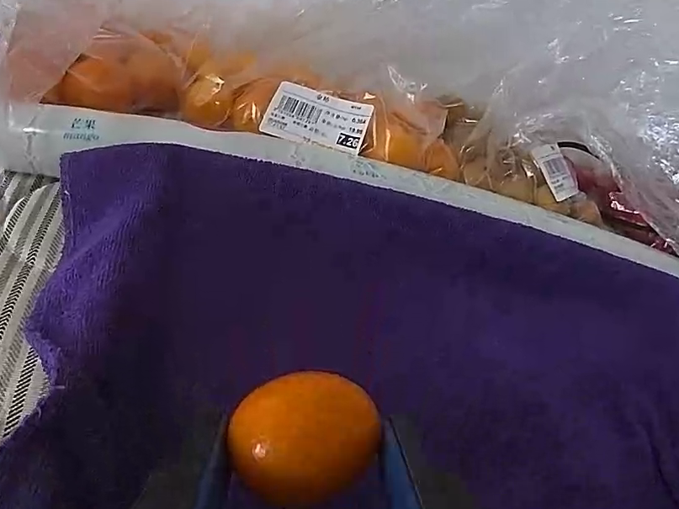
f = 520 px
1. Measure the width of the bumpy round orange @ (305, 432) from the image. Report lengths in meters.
0.034
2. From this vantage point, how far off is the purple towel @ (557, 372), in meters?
0.208
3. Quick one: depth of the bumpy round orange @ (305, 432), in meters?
0.103
